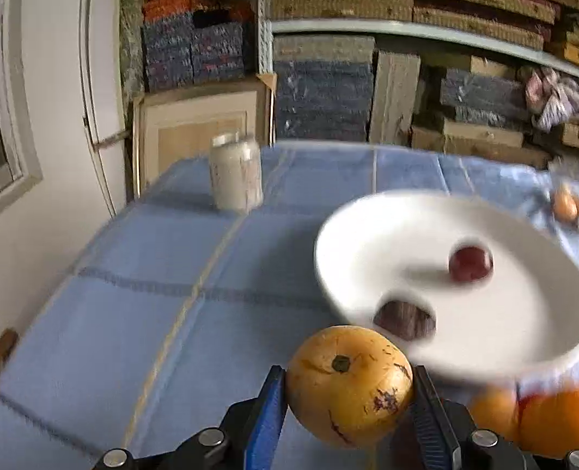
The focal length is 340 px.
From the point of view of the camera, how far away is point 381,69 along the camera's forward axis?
3.858ft

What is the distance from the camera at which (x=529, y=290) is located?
0.254m

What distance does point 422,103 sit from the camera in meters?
1.301

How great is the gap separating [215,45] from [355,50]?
23.49 inches

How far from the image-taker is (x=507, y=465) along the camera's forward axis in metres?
0.049

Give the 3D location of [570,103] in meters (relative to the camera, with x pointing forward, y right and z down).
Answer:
(0.906, 1.053, -0.595)

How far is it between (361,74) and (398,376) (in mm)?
1318

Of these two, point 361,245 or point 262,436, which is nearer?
point 262,436

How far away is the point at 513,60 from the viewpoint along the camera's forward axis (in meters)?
1.068

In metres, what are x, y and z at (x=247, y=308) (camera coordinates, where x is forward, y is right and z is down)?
(0.274, -0.036, 0.060)

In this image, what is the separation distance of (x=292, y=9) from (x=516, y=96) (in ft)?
3.071

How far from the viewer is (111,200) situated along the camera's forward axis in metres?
1.383

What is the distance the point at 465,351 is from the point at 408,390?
0.474 feet

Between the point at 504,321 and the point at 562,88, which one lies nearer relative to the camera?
the point at 504,321

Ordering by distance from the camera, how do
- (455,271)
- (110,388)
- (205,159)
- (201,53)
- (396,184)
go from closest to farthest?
(110,388) < (455,271) < (396,184) < (205,159) < (201,53)

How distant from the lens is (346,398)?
0.093m

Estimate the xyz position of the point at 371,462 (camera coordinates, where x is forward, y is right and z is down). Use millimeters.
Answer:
(154, 42, 128)

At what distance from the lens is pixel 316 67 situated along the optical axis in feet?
4.001

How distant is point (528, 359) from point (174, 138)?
4.681 ft

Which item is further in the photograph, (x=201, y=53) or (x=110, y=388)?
(x=201, y=53)

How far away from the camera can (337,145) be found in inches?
53.63

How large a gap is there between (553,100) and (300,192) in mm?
1154

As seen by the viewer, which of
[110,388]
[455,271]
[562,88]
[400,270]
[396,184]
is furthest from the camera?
[562,88]
